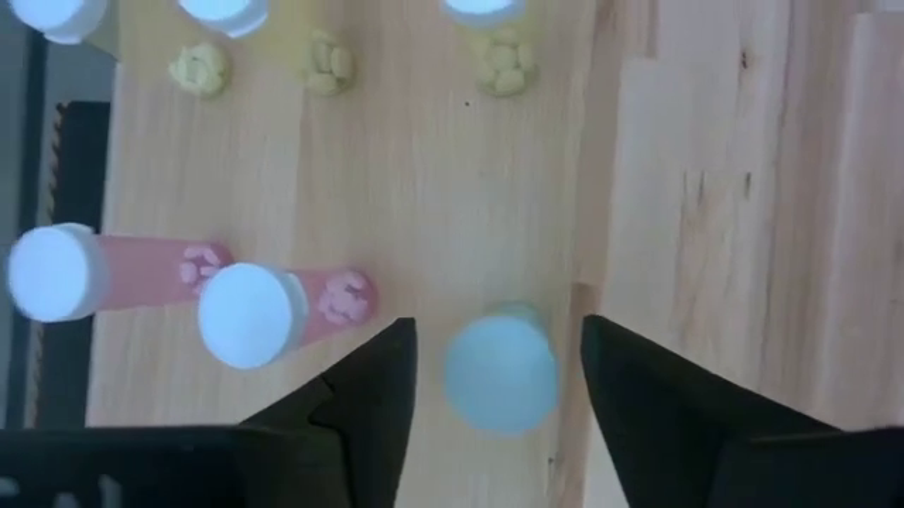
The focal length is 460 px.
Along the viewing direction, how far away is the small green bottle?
Approx. 9.3 centimeters.
